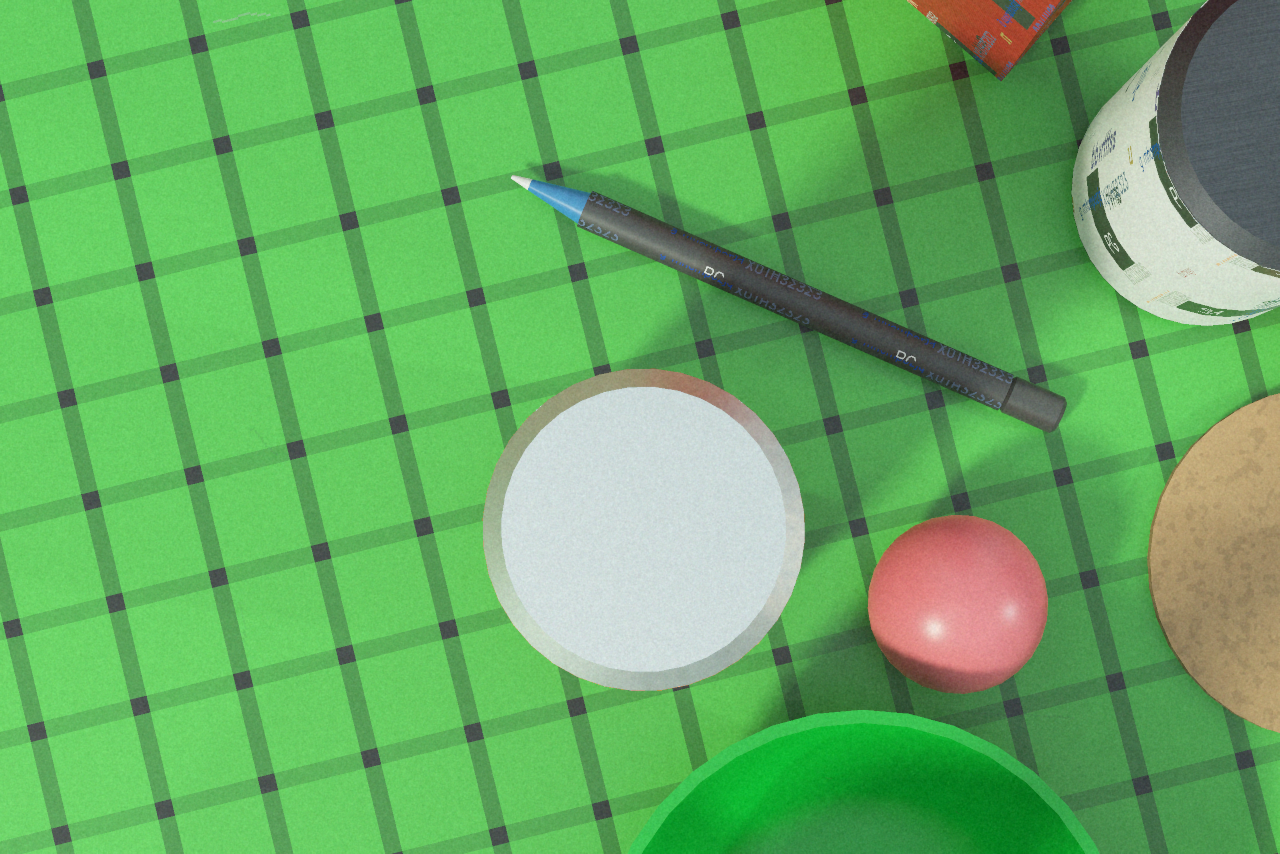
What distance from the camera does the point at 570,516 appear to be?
21.92 inches

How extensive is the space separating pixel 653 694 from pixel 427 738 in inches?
2.24

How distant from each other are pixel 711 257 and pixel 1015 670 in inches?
4.91

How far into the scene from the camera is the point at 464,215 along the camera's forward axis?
0.683m

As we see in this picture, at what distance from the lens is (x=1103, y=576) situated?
2.224ft

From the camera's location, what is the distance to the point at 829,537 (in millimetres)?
678

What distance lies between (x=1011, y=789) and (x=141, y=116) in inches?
10.63

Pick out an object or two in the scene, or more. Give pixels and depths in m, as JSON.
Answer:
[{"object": "pen", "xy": [804, 304], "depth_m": 0.672}, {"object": "ball", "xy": [958, 604], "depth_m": 0.635}]

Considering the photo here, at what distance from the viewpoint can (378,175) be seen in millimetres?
683

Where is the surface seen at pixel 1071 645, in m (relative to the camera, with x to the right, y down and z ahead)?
(0.107, 0.054, 0.677)

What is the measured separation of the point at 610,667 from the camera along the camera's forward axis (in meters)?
0.555

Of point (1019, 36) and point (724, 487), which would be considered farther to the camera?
point (1019, 36)

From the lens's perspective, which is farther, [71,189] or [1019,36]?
[71,189]

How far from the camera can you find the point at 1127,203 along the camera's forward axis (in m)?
0.612

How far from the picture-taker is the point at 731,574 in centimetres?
55.6

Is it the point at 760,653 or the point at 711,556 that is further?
the point at 760,653

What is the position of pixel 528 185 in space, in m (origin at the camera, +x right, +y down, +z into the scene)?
(-0.028, -0.060, 0.677)

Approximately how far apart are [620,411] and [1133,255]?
0.145m
